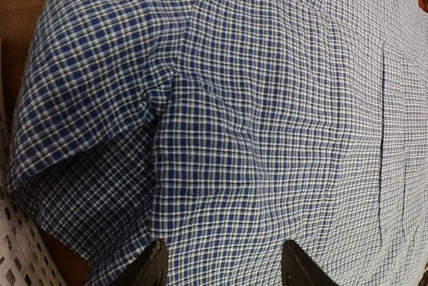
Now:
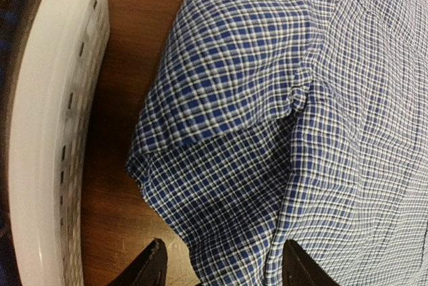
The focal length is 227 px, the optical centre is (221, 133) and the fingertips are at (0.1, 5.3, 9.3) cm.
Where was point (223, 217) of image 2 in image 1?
[114, 236]
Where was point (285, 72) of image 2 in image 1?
[132, 76]
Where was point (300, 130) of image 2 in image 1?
[159, 136]
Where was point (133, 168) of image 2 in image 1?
[25, 205]
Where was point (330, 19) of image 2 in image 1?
[197, 3]
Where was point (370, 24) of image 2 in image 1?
out of view
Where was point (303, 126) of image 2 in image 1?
[162, 131]
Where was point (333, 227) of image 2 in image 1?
[234, 233]
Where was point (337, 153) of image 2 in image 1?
[212, 153]
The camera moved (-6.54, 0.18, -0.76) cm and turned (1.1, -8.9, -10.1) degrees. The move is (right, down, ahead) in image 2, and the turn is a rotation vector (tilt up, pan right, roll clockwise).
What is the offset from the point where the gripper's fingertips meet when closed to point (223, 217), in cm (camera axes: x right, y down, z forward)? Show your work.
Match in image 1: (114, 236)
Lens distortion: too large to triangulate
Depth by eye ≈ 14.4 cm
Right of the camera ≈ 0.1 cm
Down from the camera ≈ 5.5 cm
From the fingertips = (right, down, depth) - fingertips = (0.1, 5.5, 14.4) - (0.1, 5.3, 9.3) = (0.0, 0.2, 5.1) cm
Is that point where the fingertips would close? no
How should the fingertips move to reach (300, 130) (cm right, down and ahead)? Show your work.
Match in image 1: (159, 136)
Lens distortion: small
Corrected for the turn = (159, 136) rotated by (-1.1, 8.9, 10.1) degrees = (195, 133)
Disparity in x = 195 - 300 = -105 px
Pixels from centre = 195 - 221 = -26 px
Depth = (focal length * move right - pixels from centre * move ahead) / disparity = (227 * (-6.54) - (-26) * (-0.76)) / (-105) = (-1484.58 - 19.76) / (-105) = -1504.34 / (-105) = 14.3 cm
Right of the camera = (x - centre x) * depth / focal length = (300 - 221) * 14.3 / 227 = 5.0 cm
Down from the camera = (y - centre y) * depth / focal length = (130 - 133) * 14.3 / 227 = -0.2 cm
From the fingertips = (right, down, depth) - fingertips = (5.0, -0.2, 14.3) - (0.1, 5.3, 9.3) = (4.9, -5.5, 5.0) cm
Is that point where the fingertips would close? no
